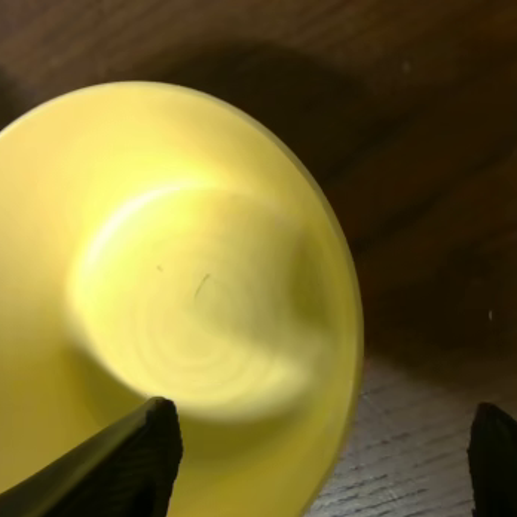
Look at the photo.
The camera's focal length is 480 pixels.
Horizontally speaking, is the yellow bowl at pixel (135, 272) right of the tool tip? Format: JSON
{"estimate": false}

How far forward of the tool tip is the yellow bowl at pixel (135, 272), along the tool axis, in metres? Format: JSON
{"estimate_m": 0.076}

